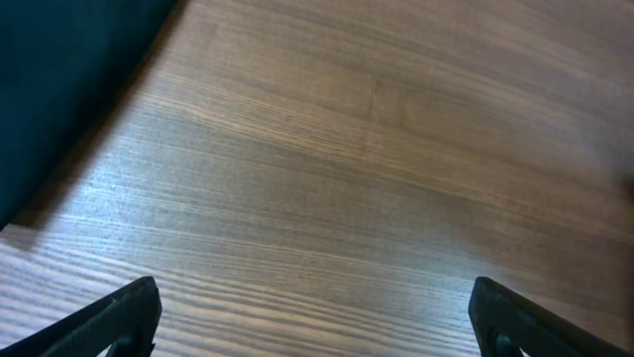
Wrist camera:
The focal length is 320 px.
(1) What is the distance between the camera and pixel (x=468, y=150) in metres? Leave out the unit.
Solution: 0.333
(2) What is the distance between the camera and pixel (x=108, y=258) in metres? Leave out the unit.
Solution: 0.230
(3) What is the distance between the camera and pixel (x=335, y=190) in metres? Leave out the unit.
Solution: 0.286
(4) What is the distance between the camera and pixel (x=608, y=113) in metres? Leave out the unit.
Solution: 0.402
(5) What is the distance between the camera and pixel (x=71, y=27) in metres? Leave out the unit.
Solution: 0.227
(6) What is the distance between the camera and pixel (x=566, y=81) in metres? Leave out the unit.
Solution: 0.397
